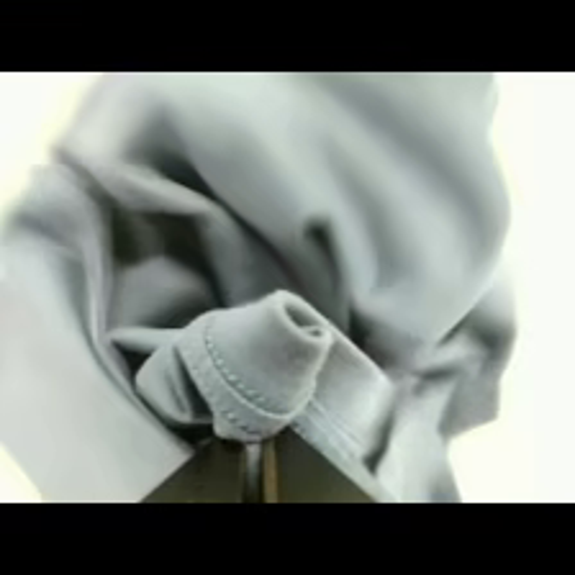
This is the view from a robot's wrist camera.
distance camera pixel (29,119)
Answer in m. The camera is 0.29 m from pixel (29,119).
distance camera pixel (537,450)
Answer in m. The camera is 0.29 m from pixel (537,450).
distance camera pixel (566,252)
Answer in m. The camera is 0.28 m from pixel (566,252).
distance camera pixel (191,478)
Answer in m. The camera is 0.14 m from pixel (191,478).
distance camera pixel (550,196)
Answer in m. The camera is 0.28 m from pixel (550,196).
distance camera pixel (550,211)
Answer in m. The camera is 0.28 m from pixel (550,211).
